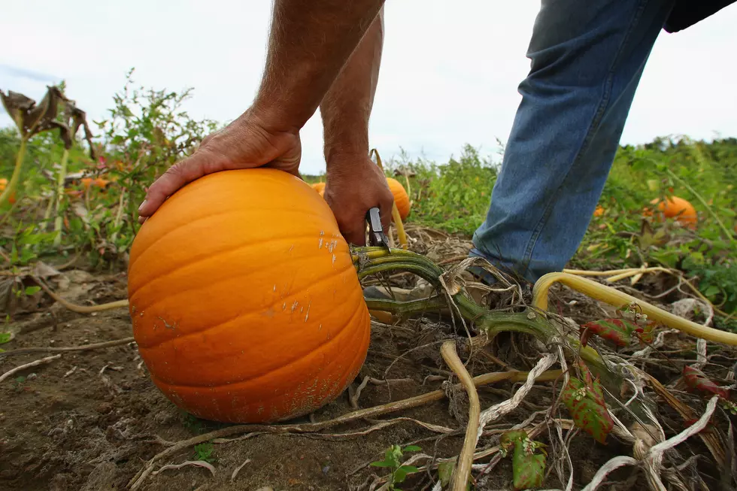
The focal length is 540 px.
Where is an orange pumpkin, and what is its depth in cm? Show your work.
Pixel: (247, 299)
Edges: (202, 177), (290, 416)
Apparent size = √((290 − 202)² + (416 − 177)²) = 255 px
Physical size ≈ 26.2 cm
Distance = focal length × physical size ÷ apparent size = 540 × 26.2 ÷ 255 = 55.5 cm
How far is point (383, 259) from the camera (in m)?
0.672
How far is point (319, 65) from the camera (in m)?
0.557
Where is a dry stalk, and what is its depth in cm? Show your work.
Pixel: (329, 424)
Edges: (131, 478), (558, 370)
Apparent size = √((558 − 131)² + (478 − 370)²) = 440 px
Physical size ≈ 48.1 cm
Distance = focal length × physical size ÷ apparent size = 540 × 48.1 ÷ 440 = 59.0 cm
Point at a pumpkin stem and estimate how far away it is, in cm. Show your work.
Pixel: (483, 314)
Edges: (352, 256), (645, 411)
Apparent size = √((645 − 352)² + (411 − 256)²) = 331 px
Physical size ≈ 39.2 cm
Distance = focal length × physical size ÷ apparent size = 540 × 39.2 ÷ 331 = 64.0 cm
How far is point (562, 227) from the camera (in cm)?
83.3
